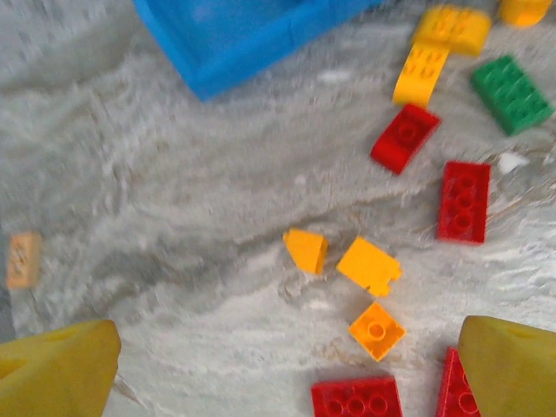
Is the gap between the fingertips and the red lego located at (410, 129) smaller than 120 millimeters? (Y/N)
N.

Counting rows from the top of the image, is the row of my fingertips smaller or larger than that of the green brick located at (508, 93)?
Larger.

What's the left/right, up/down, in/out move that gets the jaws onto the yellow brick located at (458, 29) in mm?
right by 153; up by 86; forward by 274

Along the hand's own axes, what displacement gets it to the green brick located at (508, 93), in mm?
right by 182; up by 38; forward by 223

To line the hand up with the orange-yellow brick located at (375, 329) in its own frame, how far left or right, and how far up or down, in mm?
right by 69; down by 125

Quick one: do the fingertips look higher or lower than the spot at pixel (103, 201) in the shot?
Lower.

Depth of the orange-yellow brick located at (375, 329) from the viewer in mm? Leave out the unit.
261

